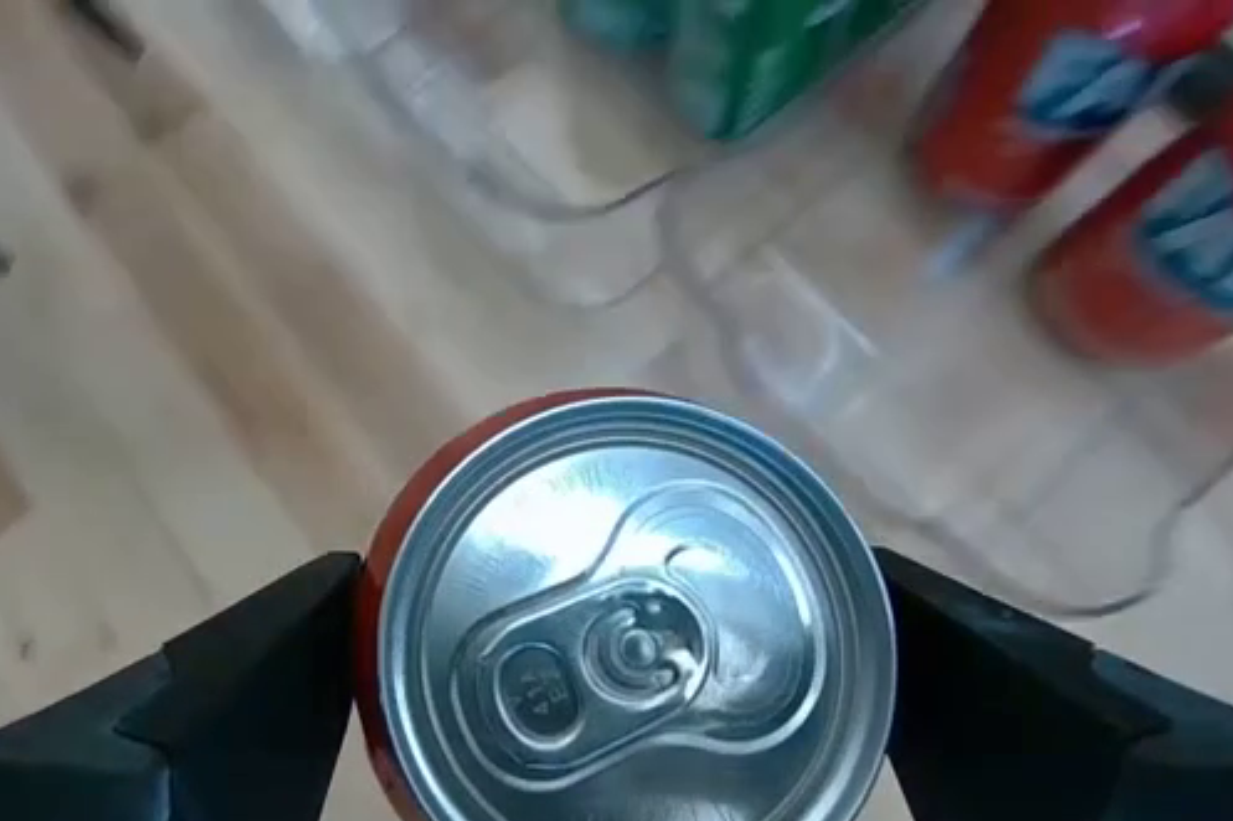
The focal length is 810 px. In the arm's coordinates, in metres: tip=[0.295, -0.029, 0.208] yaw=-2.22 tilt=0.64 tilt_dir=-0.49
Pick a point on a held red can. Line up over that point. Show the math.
Held red can: at (628, 651)
Going straight down, the gripper lands at: (597, 589)
Error right in the picture ≈ 0.004 m
Error up in the picture ≈ -0.008 m
Picture right, in the arm's axes = (cos(yaw), sin(yaw)) = (cos(-2.22), sin(-2.22)) = (-0.605, -0.797)
Picture up, in the arm's axes = (-sin(yaw), cos(yaw)) = (0.797, -0.605)
Move = error right · picture right + error up · picture up = 0.004 · (-0.605, -0.797) + (-0.008) · (0.797, -0.605) = (-0.009, 0.002) m
New position = tip + move = (0.295, -0.029) + (-0.009, 0.002) = (0.286, -0.027) m
Distance to move = √((-0.009)² + 0.002²) = 0.009 m
Lined up before moving (within 0.02 m)? 0.009 < 0.02, so yes
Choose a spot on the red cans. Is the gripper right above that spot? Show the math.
Red cans: at (1197, 229)
Going straight down, the gripper lands at: (597, 589)
Error right in the picture ≈ 0.175 m
Error up in the picture ≈ 0.115 m
Picture right, in the arm's axes = (cos(yaw), sin(yaw)) = (cos(-2.22), sin(-2.22)) = (-0.605, -0.797)
Picture up, in the arm's axes = (-sin(yaw), cos(yaw)) = (0.797, -0.605)
Move = error right · picture right + error up · picture up = 0.175 · (-0.605, -0.797) + 0.115 · (0.797, -0.605) = (-0.014, -0.209) m
New position = tip + move = (0.295, -0.029) + (-0.014, -0.209) = (0.281, -0.238) m
Distance to move = √((-0.014)² + (-0.209)²) = 0.209 m
Lined up (within 0.02 m)? 0.209 ≥ 0.02, so no
